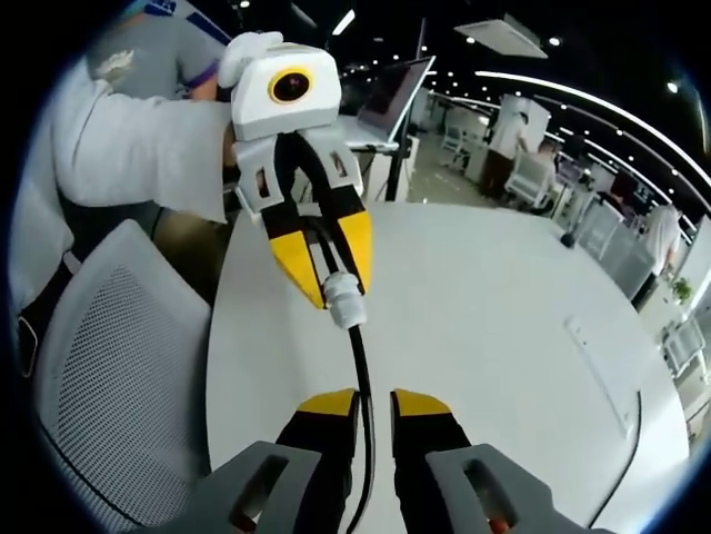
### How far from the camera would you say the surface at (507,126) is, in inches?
The camera is 90.1 in from the surface at (507,126).

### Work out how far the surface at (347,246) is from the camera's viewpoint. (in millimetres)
The camera is 140 mm from the surface at (347,246).

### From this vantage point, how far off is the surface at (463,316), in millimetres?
About 324 mm from the camera.

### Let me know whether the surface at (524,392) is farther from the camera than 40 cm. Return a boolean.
false

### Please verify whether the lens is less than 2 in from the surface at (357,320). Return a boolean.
false

